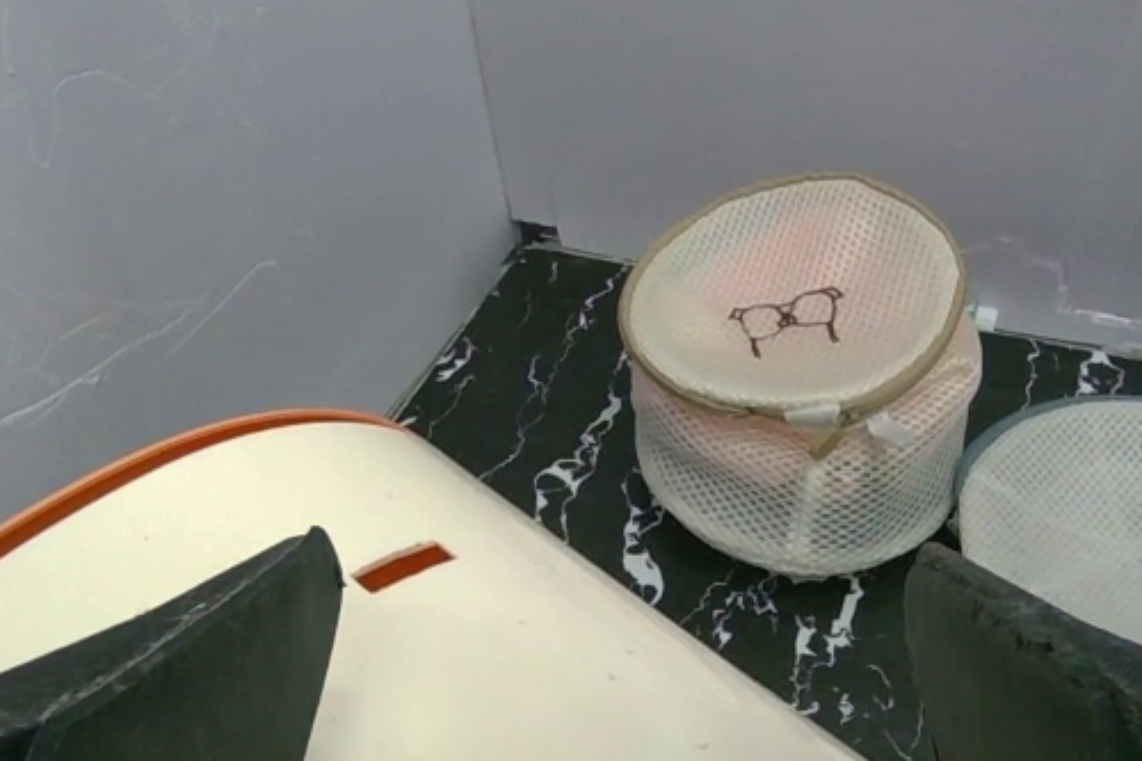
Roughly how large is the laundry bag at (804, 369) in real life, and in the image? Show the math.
True size ≈ 20.4 cm
Opposite edges: (778, 181), (833, 575)
Apparent size = √((833 − 778)² + (575 − 181)²) = 398 px
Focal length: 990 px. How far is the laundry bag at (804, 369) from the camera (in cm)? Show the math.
Distance from the camera = focal length × true size / apparent size = 990 × 20.4 / 398 = 50.7 cm
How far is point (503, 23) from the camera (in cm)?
61.0
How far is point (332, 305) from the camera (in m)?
0.552
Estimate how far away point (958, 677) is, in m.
0.123
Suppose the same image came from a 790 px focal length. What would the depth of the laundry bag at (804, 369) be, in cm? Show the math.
Distance from the camera = focal length × true size / apparent size = 790 × 20.4 / 398 = 40.5 cm
